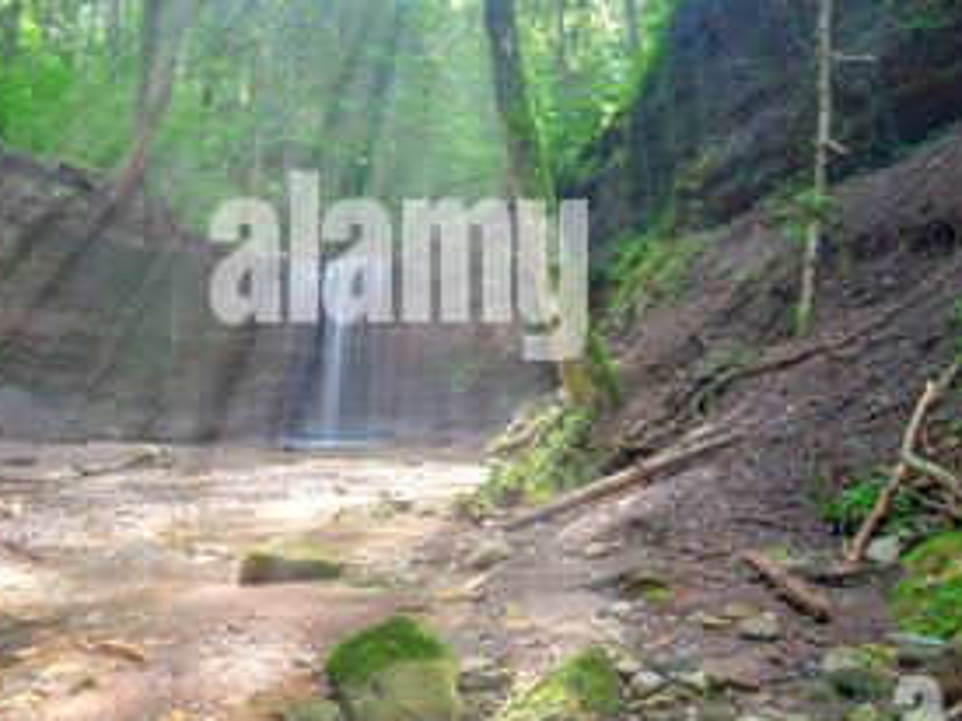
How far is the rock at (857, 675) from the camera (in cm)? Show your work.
Edges: (818, 669), (895, 675)
Real span ~ 28.8 cm
Span in the image = sqrt((895 - 818)**2 + (675 - 669)**2) = 77 px
Focal length ~ 660 px
Depth = focal length * real span / span in the image = 660 * 28.8 / 77 = 246.9 cm
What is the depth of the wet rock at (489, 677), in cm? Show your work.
Edges: (458, 675), (514, 675)
Real span ~ 24.6 cm
Span in the image = 514 - 458 = 56 px
Depth = focal length * real span / span in the image = 660 * 24.6 / 56 = 289.9 cm
